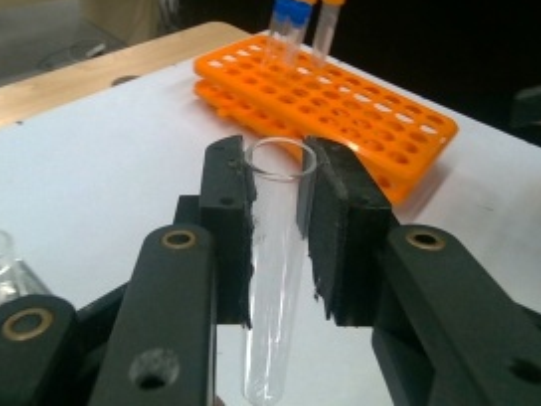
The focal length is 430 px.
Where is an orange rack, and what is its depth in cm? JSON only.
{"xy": [303, 102], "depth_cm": 39.9}
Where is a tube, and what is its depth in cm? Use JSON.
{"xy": [267, 369], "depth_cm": 11.7}
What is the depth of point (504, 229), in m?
0.370
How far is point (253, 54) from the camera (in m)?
0.469
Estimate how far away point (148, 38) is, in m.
1.889
